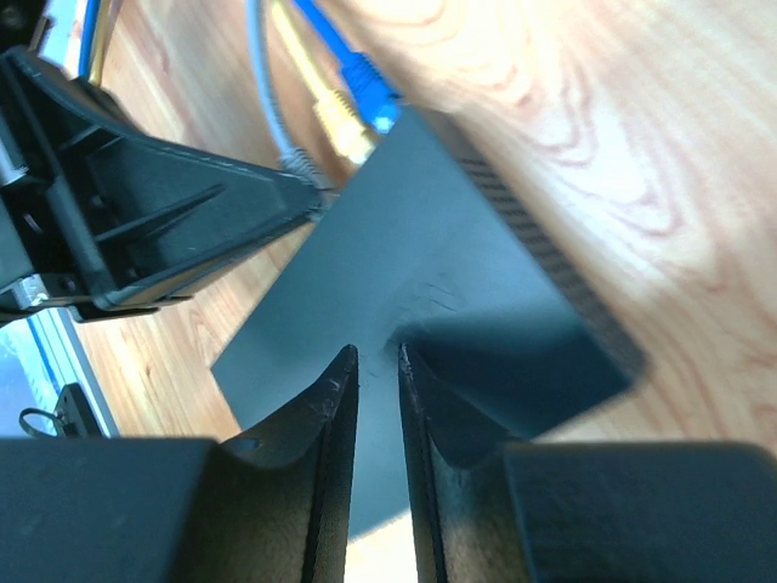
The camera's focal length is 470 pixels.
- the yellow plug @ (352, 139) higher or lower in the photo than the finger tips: higher
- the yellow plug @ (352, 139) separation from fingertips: 7.2 cm
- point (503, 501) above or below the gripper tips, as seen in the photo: below
